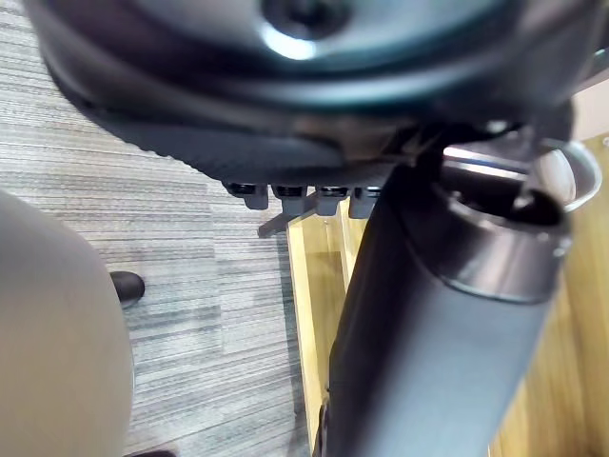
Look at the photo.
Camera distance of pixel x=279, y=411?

23.1 in.

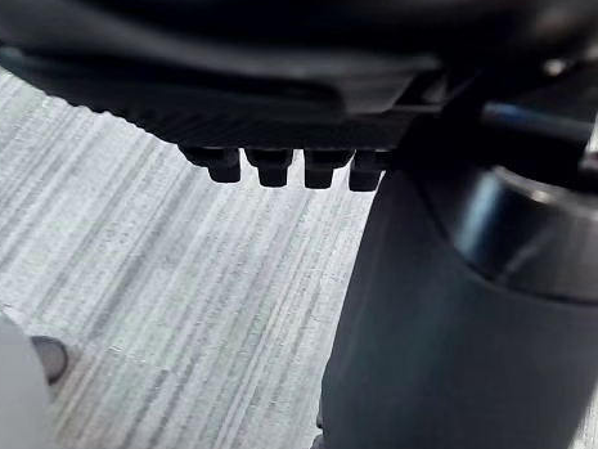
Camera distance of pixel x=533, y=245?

1.7 in.

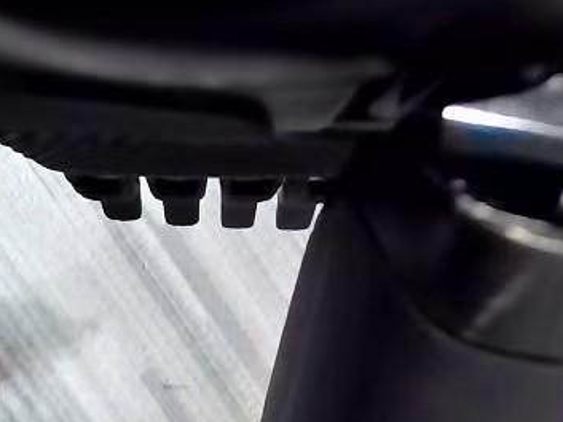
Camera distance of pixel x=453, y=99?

2.2 in.

